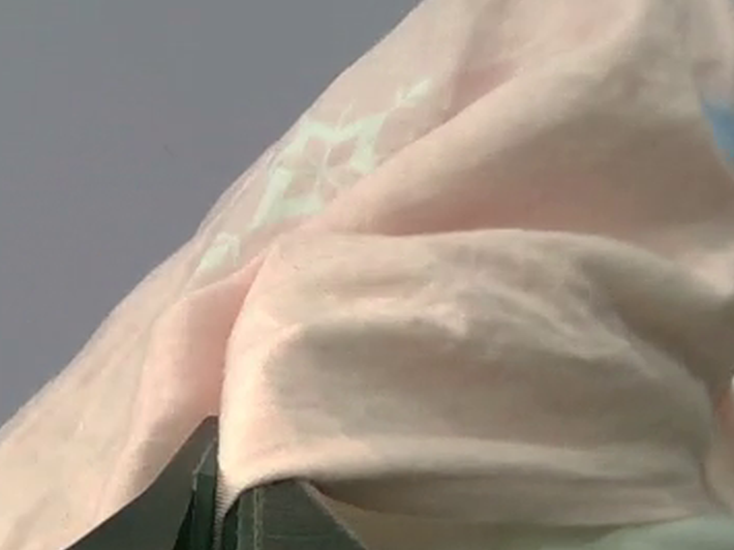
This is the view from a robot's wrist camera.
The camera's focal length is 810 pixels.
Which is nearer to us in this shot, the pillowcase at (495,302) or pixel (379,1)?
pillowcase at (495,302)
Report the depth value at pixel (395,304). (Unit: centimeters) Leave out the unit.
14.0
Would you say pixel (245,69) sits under 100 cm away from the camera?
Yes
Tell me the distance from the camera to pixel (650,112). (Unit: centimeters) Leave out the unit.
17.5
Which is the closer of the two, pixel (261,137) or pixel (577,120)?
pixel (577,120)
